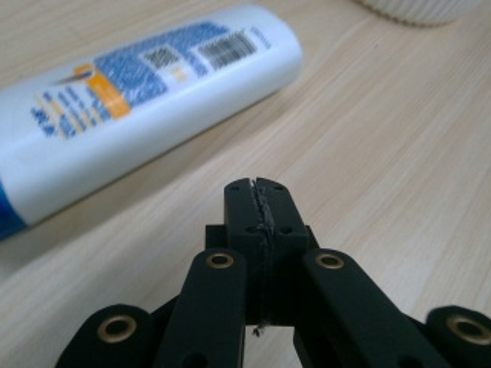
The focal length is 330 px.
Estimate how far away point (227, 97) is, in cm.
15.7
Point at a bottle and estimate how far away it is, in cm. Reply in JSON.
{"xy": [43, 141], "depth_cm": 11.8}
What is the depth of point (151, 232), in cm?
14.4
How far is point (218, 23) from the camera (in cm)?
16.1
